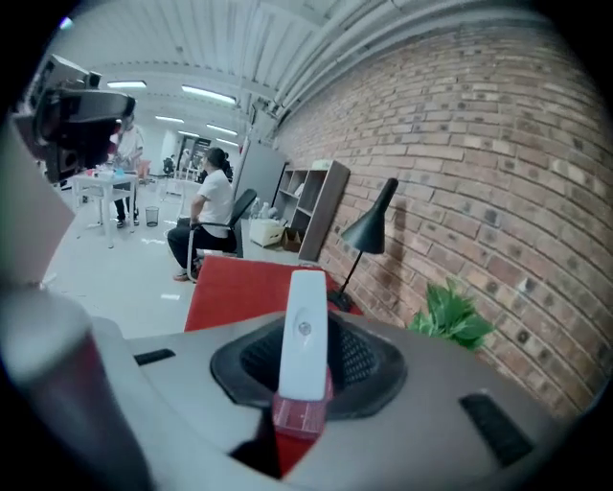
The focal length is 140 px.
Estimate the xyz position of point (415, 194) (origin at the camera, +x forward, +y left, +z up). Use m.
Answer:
(0.471, -0.406, 0.186)

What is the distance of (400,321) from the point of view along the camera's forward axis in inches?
17.64

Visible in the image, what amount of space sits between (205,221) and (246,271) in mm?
851

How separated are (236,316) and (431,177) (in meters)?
0.805

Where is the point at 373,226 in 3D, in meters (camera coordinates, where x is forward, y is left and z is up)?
(0.410, -0.188, 0.047)

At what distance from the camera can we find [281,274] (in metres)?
0.636

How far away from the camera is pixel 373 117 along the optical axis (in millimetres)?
666

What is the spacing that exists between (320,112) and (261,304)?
1850 millimetres

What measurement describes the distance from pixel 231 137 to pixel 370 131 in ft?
18.443

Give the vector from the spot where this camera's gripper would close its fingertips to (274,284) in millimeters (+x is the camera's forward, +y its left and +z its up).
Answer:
(457, 137, -117)

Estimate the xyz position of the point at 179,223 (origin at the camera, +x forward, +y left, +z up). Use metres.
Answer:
(1.145, 1.297, 0.184)

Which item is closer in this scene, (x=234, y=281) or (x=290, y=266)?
(x=234, y=281)

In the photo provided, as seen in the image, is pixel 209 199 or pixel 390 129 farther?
pixel 209 199

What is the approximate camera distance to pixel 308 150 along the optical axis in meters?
1.356

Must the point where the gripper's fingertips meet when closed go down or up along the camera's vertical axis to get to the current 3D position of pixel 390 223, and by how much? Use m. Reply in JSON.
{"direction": "up", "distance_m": 0.130}

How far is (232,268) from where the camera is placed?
0.544 metres

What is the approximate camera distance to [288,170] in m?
1.353

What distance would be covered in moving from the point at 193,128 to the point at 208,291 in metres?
6.500

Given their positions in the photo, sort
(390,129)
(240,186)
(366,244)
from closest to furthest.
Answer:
(366,244) → (390,129) → (240,186)

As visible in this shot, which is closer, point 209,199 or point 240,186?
point 209,199

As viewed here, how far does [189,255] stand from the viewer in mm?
1057

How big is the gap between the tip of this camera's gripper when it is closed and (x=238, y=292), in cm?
43.9

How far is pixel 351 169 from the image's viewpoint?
793mm

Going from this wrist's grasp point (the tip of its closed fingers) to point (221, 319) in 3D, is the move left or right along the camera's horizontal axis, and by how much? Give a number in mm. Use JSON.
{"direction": "left", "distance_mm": 237}

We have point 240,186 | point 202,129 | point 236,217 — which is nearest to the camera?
point 236,217

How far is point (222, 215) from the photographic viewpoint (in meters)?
1.119

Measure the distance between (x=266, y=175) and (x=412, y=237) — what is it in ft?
5.915
